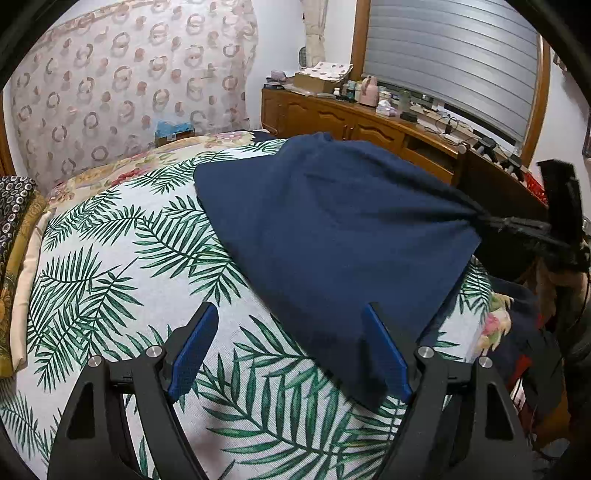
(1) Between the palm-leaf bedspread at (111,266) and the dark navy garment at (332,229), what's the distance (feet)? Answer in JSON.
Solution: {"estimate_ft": 0.7}
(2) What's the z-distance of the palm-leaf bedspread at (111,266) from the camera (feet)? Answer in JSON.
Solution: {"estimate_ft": 0.6}
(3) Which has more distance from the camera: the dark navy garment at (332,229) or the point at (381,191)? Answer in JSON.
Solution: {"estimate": "point at (381,191)"}
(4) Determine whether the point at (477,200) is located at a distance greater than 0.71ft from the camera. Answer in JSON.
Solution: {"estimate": true}
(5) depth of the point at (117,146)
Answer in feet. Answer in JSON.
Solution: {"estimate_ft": 4.3}
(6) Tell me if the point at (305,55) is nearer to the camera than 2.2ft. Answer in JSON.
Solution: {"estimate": false}
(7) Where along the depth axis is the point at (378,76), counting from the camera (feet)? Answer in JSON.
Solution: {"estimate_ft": 4.2}
